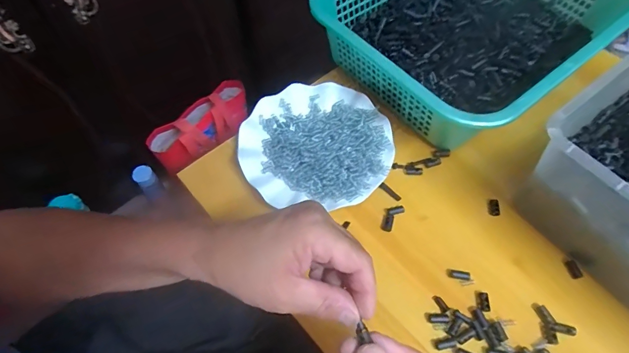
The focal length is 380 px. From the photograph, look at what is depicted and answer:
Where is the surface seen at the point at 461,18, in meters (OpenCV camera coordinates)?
(0.204, -0.219, 0.529)

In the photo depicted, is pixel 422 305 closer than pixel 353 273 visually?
No

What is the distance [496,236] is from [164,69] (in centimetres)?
71.6

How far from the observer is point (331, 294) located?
265mm

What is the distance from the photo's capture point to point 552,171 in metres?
0.370

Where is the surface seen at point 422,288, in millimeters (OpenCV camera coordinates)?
(112, 117, 397)

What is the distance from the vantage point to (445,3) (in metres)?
0.550

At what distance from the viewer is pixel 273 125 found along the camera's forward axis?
489 millimetres

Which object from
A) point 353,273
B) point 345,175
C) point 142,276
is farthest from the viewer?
point 345,175

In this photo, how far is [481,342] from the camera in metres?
0.367

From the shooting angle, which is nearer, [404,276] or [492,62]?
[404,276]

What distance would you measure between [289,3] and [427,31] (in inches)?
18.26

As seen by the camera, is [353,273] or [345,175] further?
[345,175]

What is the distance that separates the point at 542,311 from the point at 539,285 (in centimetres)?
2.8

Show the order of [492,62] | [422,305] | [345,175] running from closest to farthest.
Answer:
[422,305] → [345,175] → [492,62]

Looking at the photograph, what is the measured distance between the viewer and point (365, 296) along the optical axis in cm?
26.8

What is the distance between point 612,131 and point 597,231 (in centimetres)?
14.9

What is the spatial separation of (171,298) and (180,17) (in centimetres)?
53.6

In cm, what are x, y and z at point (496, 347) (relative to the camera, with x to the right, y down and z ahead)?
(17.3, 16.4, 36.5)

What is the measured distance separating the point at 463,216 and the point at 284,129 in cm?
23.7

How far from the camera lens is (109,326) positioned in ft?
1.350

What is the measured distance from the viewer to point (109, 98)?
792mm

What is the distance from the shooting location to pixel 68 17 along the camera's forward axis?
1.947 feet
